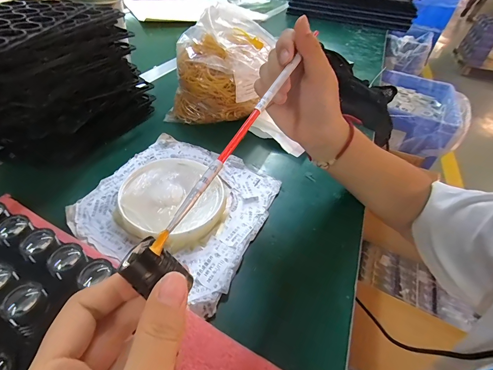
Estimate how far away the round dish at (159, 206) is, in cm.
33.1
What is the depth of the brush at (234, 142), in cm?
19.3
